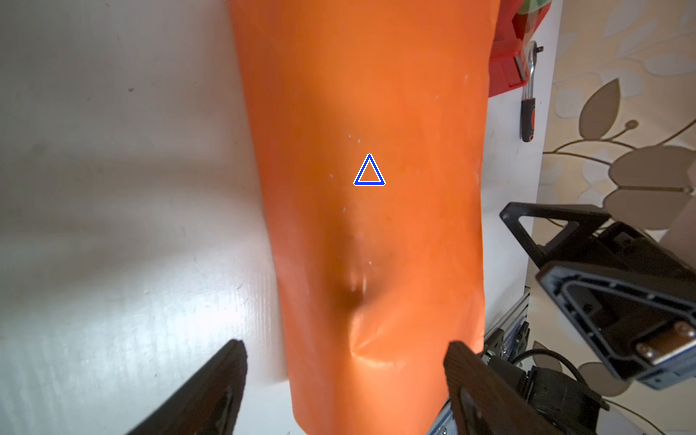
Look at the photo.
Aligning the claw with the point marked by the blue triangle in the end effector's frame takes zero inches right and two inches up.
